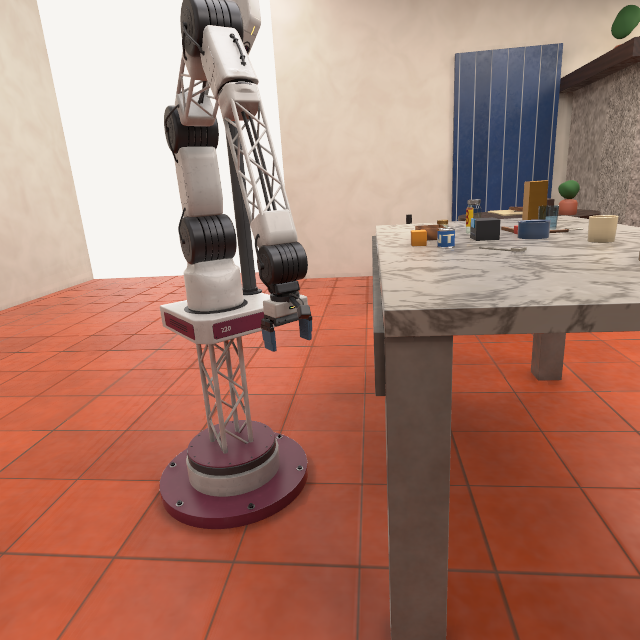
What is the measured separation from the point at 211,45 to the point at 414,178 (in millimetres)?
4363

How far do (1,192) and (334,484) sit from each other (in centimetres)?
519.4

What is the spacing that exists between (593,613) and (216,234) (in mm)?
1454

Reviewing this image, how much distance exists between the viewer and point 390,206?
17.076ft

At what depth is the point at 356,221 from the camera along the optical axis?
5294 millimetres

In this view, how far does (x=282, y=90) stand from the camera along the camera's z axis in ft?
16.331

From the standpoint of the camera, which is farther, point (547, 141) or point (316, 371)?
point (547, 141)

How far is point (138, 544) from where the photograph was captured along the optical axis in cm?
145.1

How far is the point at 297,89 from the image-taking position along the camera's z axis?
495.8 cm

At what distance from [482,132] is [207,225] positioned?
14.263ft

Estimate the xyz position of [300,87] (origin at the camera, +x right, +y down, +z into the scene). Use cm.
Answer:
(-21.4, -254.7, 494.9)

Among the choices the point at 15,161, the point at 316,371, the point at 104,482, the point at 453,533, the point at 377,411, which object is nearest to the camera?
the point at 453,533

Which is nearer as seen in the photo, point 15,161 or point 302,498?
point 302,498

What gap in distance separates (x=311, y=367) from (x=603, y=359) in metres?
1.715

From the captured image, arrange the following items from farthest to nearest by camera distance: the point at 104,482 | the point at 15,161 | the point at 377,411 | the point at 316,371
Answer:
the point at 15,161 > the point at 316,371 > the point at 377,411 > the point at 104,482

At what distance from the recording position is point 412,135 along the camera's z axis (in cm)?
496.6

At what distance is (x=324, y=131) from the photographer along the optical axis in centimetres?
505.1

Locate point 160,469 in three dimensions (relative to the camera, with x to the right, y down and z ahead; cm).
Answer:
(-65.1, 61.0, 184.4)

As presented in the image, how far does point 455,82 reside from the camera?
472.1 cm

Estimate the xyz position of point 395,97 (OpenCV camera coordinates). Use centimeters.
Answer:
(81.5, -240.1, 487.6)

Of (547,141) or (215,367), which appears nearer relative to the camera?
(215,367)

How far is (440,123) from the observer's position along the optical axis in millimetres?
4901

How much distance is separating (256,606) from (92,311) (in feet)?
13.408
